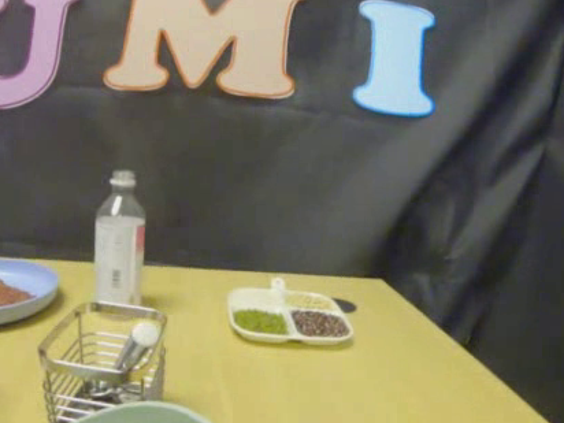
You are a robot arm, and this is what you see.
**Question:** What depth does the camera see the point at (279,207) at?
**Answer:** 0.858 m

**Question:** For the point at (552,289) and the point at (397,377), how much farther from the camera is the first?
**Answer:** 0.365 m

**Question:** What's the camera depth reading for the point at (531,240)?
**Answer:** 0.906 m

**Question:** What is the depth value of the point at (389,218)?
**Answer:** 0.870 m

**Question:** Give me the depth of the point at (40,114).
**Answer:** 0.756 m

